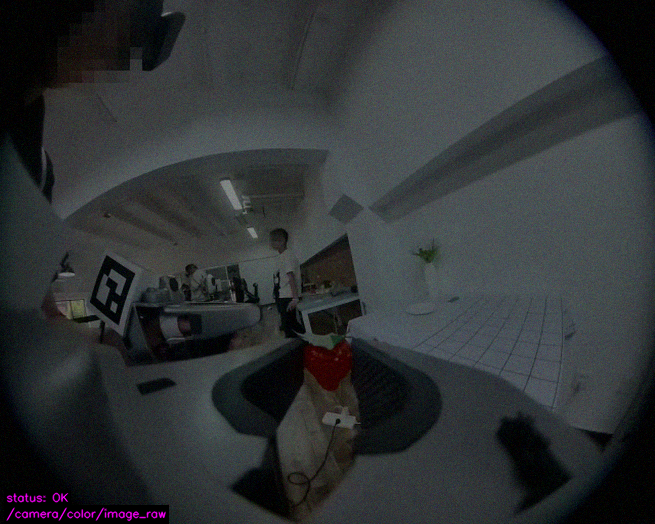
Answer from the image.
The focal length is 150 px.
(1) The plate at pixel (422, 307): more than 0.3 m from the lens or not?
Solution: Yes.
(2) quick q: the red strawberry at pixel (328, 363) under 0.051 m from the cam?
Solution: No.
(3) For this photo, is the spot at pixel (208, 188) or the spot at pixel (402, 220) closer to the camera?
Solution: spot at pixel (402, 220)
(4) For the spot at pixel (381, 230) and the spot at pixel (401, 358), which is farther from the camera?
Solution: spot at pixel (381, 230)
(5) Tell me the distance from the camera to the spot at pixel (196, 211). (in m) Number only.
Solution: 3.552
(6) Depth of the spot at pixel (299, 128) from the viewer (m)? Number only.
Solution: 1.241
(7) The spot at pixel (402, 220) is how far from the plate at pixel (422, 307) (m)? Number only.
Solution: 0.675
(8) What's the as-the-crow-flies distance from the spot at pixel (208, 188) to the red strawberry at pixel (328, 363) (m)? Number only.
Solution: 4.417
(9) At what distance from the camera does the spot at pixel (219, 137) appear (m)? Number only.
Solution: 0.997
